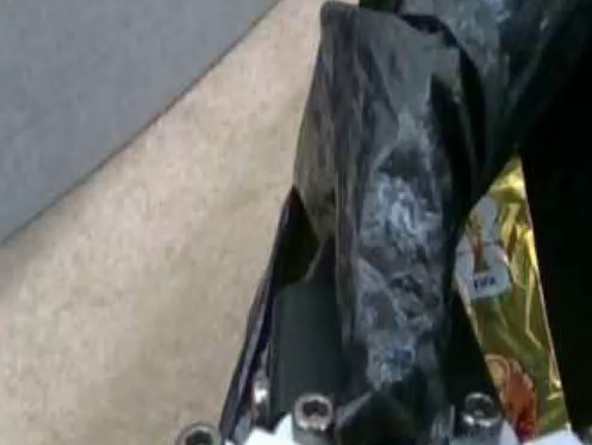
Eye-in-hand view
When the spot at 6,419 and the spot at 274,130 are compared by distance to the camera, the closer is the spot at 6,419.
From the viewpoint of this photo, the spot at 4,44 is 44 cm away.
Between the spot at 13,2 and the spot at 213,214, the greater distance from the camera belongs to the spot at 213,214.
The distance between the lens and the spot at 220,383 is 45 cm.
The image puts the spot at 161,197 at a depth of 55 cm.
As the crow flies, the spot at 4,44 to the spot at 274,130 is 25 cm.
